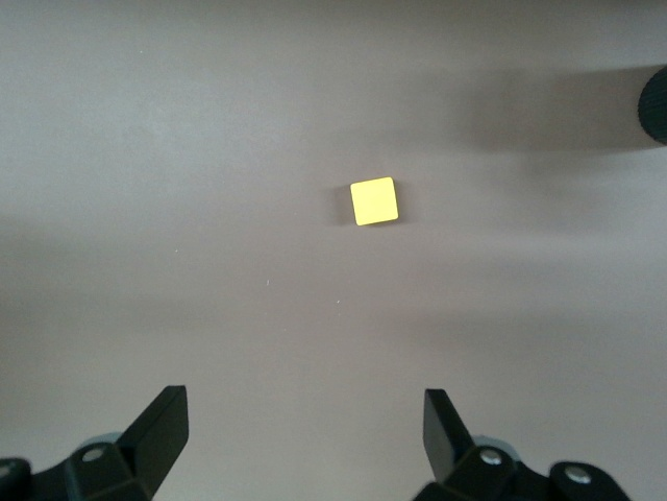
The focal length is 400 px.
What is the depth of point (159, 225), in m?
0.54
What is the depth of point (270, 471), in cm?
59.8
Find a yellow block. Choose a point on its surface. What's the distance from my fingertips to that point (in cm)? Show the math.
Where the fingertips would meet: at (309, 399), depth ≈ 16.4 cm
Yellow block: at (373, 197), depth ≈ 47.5 cm
Forward = object depth − fingertip depth = 47.5 − 16.4 = 31.1 cm
Right of the fingertips ≈ 5.5 cm
Down from the fingertips ≈ -12.4 cm
Distance = √(forward² + right² + down²) = √(31.1² + 5.5² + (-12.4)²) = 33.9 cm
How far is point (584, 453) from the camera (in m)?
0.57
